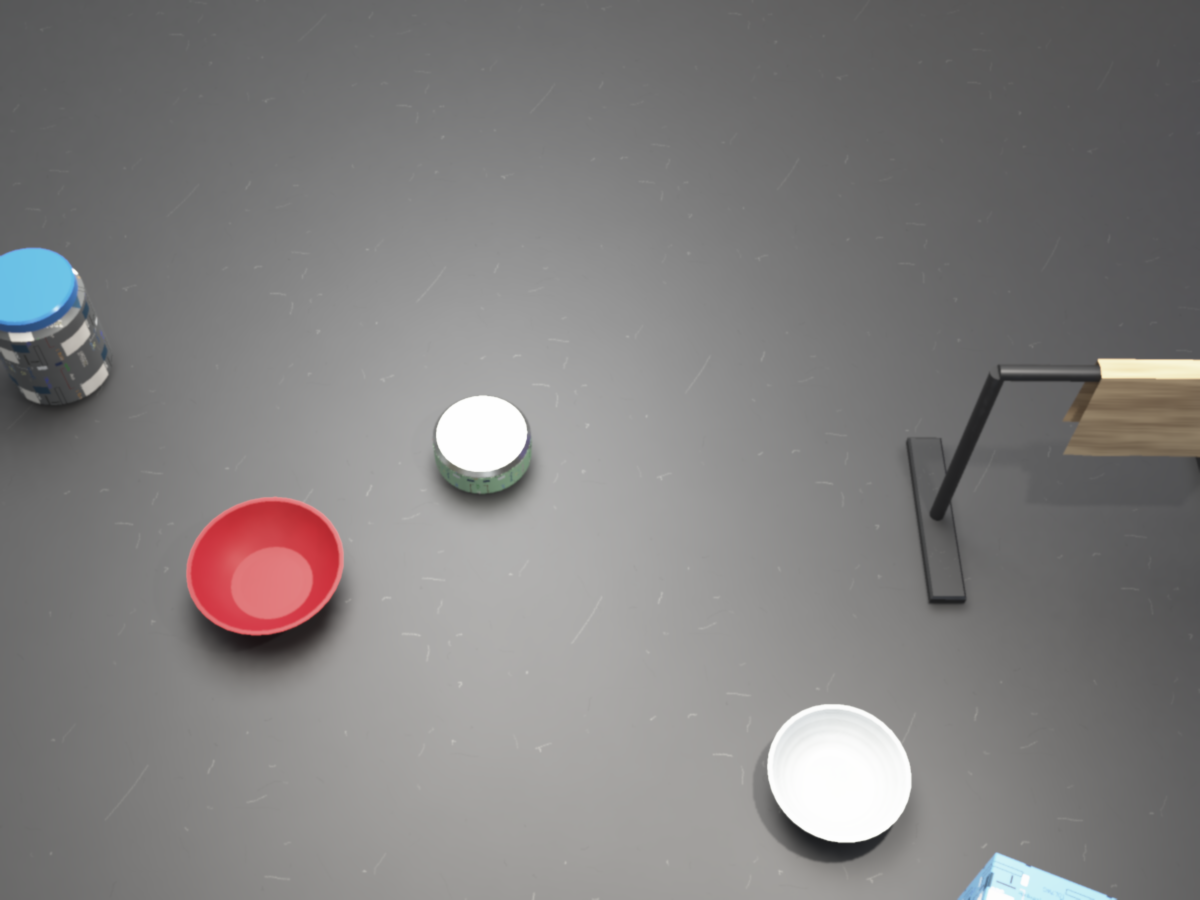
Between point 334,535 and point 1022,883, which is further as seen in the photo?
point 334,535

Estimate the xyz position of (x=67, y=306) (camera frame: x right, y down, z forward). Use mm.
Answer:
(-447, -121, 1228)

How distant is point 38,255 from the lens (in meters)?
1.25

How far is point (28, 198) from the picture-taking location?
1438 millimetres

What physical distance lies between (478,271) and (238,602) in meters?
0.40

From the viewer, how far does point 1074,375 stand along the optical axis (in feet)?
3.52

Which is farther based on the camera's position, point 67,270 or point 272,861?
point 67,270

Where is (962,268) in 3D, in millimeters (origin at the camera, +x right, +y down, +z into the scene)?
(352, -176, 1419)

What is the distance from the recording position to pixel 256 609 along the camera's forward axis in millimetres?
1200

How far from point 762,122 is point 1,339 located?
0.77 m

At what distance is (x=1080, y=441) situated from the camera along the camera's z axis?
113.9cm

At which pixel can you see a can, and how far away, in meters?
(482, 444), 1.255 meters

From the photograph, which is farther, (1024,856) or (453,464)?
(453,464)

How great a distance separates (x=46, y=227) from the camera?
1.42m

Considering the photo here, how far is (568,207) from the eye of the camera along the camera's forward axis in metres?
1.45

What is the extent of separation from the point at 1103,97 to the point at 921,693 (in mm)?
734

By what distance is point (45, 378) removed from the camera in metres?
1.27

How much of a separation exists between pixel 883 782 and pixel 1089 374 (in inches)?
13.64
